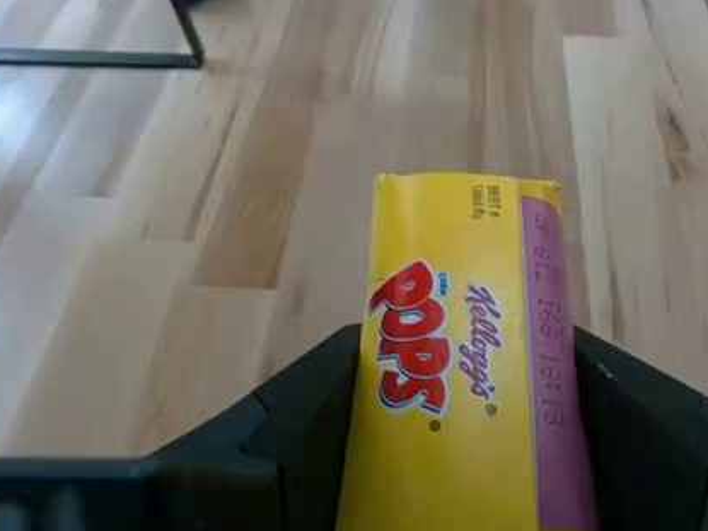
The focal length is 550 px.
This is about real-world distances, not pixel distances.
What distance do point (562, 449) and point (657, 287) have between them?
17.6 cm

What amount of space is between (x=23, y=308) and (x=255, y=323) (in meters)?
0.103

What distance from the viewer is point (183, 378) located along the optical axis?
0.229 m

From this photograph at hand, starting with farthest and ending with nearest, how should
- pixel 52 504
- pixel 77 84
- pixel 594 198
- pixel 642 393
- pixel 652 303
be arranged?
pixel 77 84
pixel 594 198
pixel 652 303
pixel 642 393
pixel 52 504

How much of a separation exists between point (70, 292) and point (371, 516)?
220 mm

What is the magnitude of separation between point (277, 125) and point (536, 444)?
0.249 m

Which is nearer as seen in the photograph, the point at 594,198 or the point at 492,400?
the point at 492,400

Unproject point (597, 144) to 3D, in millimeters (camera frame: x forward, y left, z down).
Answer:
(265, -123, -61)

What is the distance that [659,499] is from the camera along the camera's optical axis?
66 millimetres

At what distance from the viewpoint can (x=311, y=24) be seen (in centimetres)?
33.6

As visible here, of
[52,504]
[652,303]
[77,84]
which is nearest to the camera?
[52,504]

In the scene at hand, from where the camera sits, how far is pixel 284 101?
304 millimetres

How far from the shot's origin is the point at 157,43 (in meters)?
0.340

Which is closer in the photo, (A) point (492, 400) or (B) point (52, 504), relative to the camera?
(B) point (52, 504)

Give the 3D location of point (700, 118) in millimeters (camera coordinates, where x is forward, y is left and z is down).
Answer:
(266, -180, -76)

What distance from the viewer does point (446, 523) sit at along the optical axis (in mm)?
74

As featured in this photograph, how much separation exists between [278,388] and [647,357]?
182mm

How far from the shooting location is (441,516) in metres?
0.074

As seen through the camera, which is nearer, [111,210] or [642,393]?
[642,393]

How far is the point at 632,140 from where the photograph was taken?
0.867 feet

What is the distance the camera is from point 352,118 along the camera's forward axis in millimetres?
292

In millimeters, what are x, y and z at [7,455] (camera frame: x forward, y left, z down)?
(222, 128, 71)
